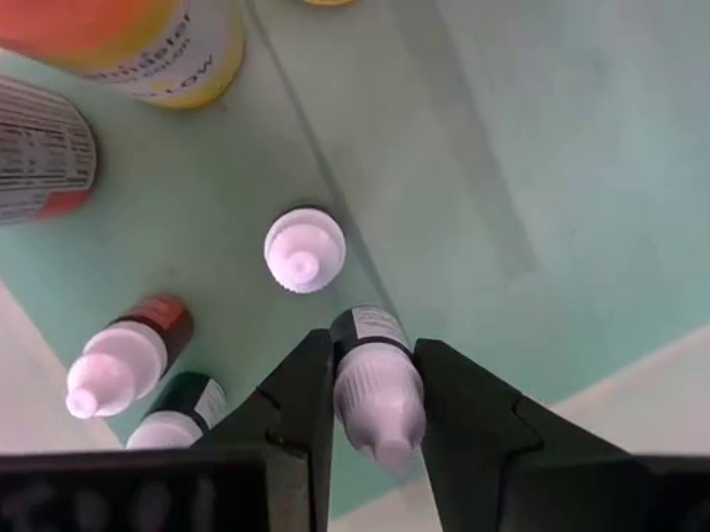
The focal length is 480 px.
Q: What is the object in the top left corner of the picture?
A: It is a yellow and orange container with a white label.
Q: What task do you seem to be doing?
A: Picking up or placing small bottles
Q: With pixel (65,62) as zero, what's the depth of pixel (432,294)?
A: 7.4 centimeters, approximately.
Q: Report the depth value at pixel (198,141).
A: About 12.8 centimeters from the camera.
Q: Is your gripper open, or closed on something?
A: Closed on something
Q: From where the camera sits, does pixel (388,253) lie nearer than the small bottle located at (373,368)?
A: no
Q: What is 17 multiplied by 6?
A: 102
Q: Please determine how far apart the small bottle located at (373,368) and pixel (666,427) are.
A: Looks like 12.6 centimeters.
